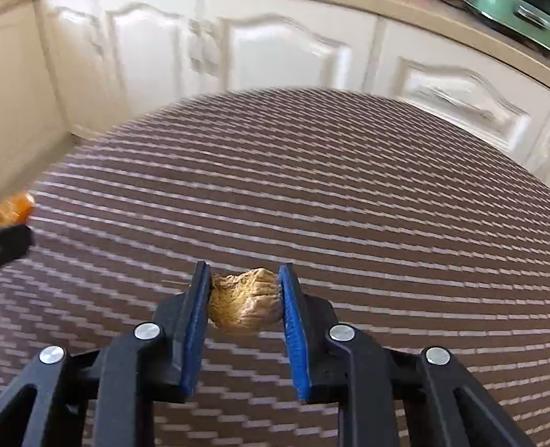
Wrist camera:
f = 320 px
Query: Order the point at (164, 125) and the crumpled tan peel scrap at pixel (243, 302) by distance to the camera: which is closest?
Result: the crumpled tan peel scrap at pixel (243, 302)
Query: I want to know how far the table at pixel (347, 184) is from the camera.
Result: 23.3 centimeters
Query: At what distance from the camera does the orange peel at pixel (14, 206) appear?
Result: 12.6 centimeters
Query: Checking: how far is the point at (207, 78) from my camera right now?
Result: 75.1 centimeters
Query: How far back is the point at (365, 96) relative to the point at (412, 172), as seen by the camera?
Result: 8.0 centimeters
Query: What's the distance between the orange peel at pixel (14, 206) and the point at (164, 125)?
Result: 16.3 centimeters
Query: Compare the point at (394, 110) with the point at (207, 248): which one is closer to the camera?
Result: the point at (207, 248)
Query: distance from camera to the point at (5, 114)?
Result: 86.8 centimeters
